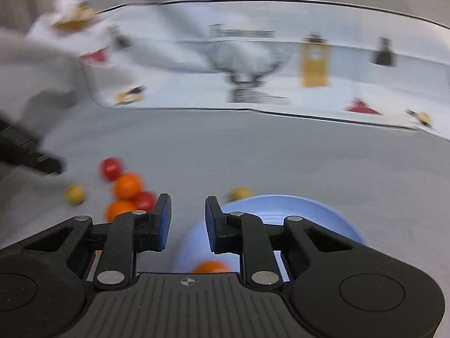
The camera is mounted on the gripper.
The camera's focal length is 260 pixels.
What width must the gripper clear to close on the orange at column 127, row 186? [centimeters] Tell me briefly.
About 3.9 centimeters, judging by the image.
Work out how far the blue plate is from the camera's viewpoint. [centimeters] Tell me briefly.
Roughly 27.9 centimeters.
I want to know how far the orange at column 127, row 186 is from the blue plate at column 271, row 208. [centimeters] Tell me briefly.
About 17.2 centimeters apart.
